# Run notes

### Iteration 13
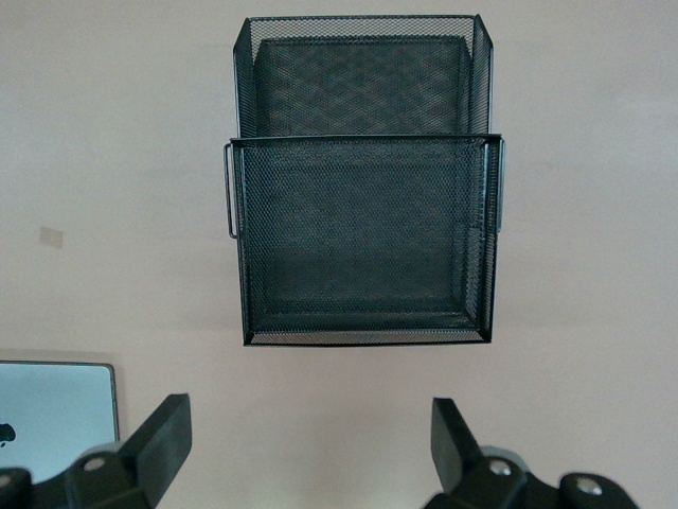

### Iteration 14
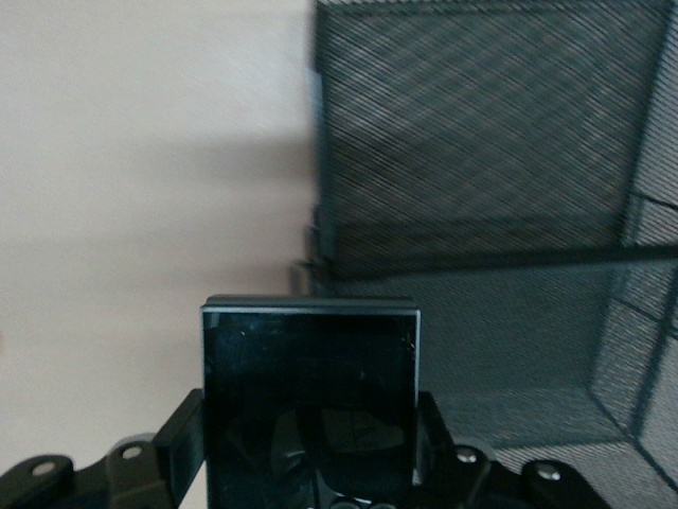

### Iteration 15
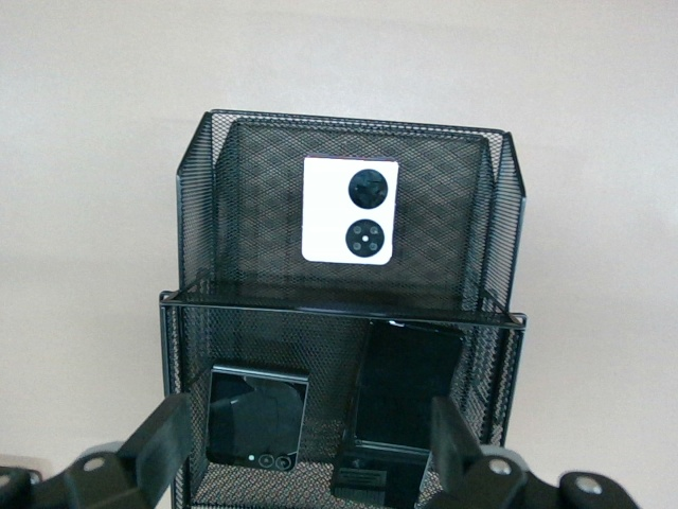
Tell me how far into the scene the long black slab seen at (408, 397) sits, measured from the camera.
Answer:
32.7 cm
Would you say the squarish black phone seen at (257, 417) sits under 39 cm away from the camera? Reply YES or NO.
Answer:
YES
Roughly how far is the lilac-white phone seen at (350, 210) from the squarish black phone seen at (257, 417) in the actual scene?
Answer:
17.5 cm
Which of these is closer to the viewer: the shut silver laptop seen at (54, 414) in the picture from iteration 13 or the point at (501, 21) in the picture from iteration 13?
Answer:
the point at (501, 21) in the picture from iteration 13
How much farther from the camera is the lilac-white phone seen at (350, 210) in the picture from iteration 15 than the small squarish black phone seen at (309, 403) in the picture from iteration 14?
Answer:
19.2 cm
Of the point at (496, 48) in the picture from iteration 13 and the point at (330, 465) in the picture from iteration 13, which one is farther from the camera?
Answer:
the point at (330, 465) in the picture from iteration 13
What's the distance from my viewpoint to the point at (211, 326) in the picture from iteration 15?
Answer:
36.7 cm
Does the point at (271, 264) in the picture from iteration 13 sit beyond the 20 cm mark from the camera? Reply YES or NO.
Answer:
YES
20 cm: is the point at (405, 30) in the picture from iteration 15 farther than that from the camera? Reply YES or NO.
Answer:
YES
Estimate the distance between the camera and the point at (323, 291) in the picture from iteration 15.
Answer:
43.1 cm
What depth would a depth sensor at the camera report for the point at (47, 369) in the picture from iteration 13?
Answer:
56.8 cm
